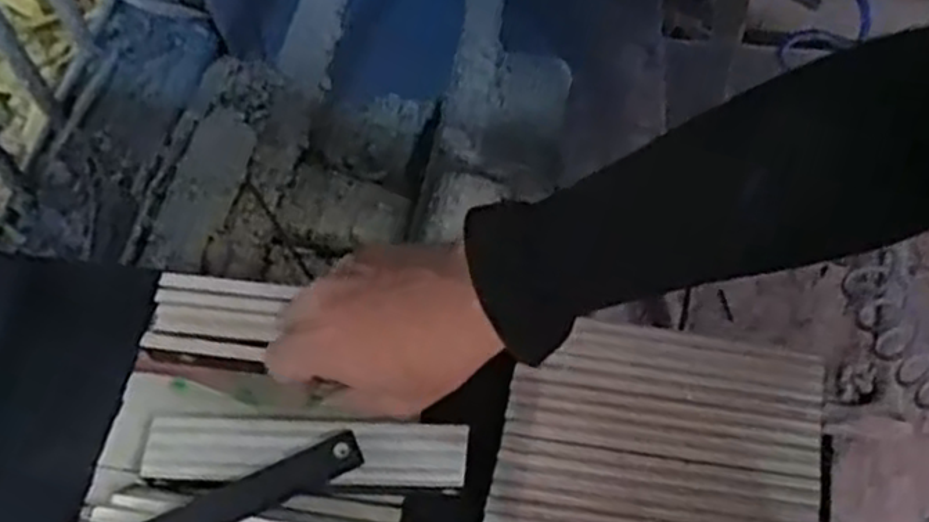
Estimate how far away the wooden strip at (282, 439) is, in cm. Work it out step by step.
Opposite edges: (144, 447), (466, 457)
Physical size ≈ 17.3 cm
Size in pixels = √((466 - 144)² + (457 - 447)²) = 322 px
Focal length ≈ 960 px
Distance from the camera = focal length × physical size / size in pixels = 960 × 17.3 / 322 = 51.6 cm
